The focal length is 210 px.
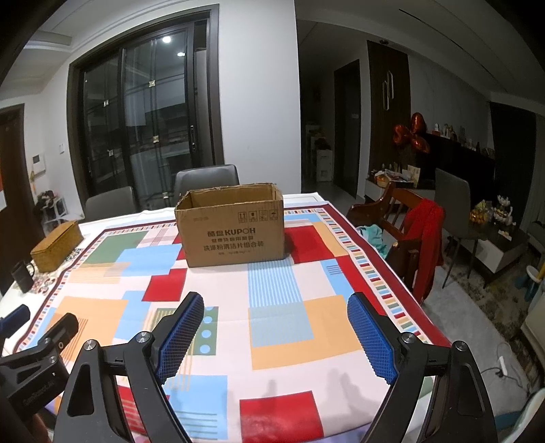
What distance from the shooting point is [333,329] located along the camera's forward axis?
0.32 metres

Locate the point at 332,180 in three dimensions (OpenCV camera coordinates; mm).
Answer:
(1056, -1007, 3685)

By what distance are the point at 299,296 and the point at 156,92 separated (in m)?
1.85

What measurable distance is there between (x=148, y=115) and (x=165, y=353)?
1927 millimetres

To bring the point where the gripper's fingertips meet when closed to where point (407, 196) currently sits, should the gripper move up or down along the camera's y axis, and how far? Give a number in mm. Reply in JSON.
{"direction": "up", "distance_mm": 200}

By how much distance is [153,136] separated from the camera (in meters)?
1.41

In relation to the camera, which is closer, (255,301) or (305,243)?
(255,301)

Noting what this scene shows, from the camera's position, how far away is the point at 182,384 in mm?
228

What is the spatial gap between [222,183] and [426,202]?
3.291 feet

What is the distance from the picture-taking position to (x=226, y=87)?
4.049 feet

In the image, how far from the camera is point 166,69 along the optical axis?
114.0 centimetres

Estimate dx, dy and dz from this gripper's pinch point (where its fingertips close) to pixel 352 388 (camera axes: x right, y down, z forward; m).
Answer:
(0.105, 0.176, 0.090)

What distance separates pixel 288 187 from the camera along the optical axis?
169.2cm

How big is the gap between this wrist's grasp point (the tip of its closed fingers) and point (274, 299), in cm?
27.6

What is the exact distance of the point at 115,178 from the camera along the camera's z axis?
153.4 cm

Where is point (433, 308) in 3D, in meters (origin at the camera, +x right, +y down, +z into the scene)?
(1.116, 0.523, 1.108)

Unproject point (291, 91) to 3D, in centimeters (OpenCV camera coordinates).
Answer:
(12.2, -107.9, 131.5)

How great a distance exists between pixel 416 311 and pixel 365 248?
0.749 ft

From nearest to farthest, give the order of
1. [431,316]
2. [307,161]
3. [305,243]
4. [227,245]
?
[227,245]
[305,243]
[431,316]
[307,161]

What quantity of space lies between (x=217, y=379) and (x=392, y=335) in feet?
0.90

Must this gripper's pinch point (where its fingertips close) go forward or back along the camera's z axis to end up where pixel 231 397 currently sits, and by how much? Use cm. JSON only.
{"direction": "forward", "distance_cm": 8.9}

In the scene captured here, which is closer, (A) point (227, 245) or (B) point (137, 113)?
(A) point (227, 245)

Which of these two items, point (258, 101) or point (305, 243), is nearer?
point (305, 243)

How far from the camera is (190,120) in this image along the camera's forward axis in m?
1.40

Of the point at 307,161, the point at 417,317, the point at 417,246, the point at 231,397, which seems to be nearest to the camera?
the point at 231,397

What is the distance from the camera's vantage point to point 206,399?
0.21m

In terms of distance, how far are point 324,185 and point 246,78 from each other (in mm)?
2569
